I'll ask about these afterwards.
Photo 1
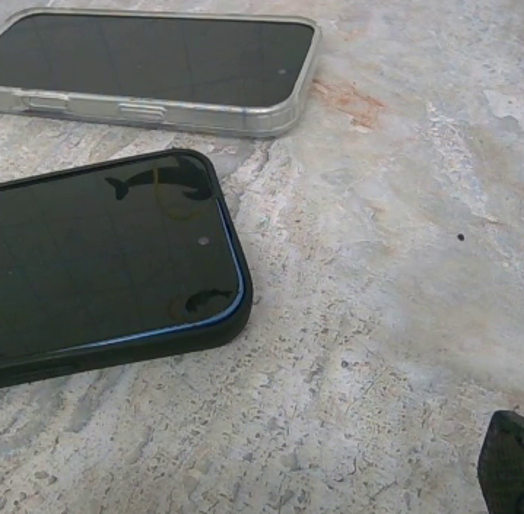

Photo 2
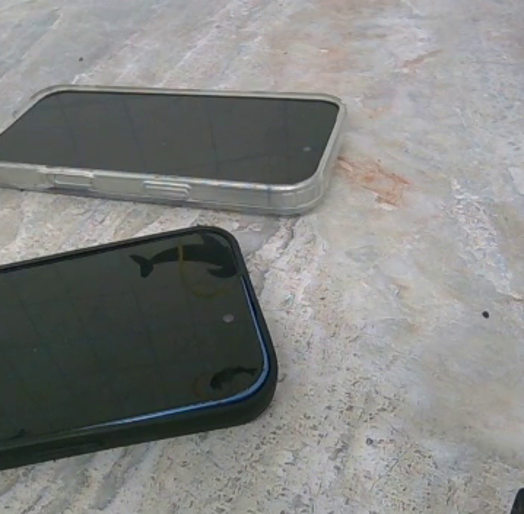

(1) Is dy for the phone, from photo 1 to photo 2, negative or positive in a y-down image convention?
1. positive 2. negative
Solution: 1. positive
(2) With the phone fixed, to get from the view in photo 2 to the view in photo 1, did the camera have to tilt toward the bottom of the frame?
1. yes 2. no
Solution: 1. yes
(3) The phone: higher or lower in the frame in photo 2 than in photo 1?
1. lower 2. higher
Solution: 1. lower
